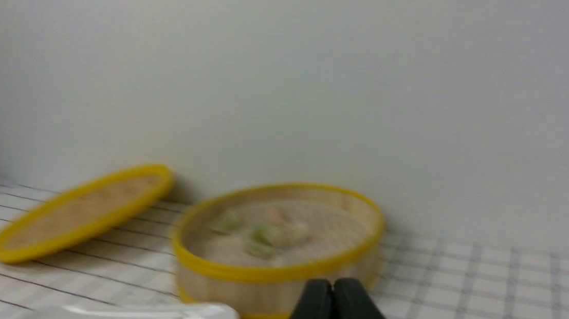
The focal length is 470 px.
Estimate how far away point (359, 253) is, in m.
0.484
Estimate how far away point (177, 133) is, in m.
0.704
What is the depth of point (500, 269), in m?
0.565
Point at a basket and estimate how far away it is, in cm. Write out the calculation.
Pixel: (257, 287)
Endpoints: (178, 264), (379, 243)
Span in pixels = sqrt((379 - 178)^2 + (264 - 243)^2) = 202 px
Physical span ≈ 21.8 cm
Depth = focal length * physical span / span in pixels = 470 * 21.8 / 202 = 50.7 cm
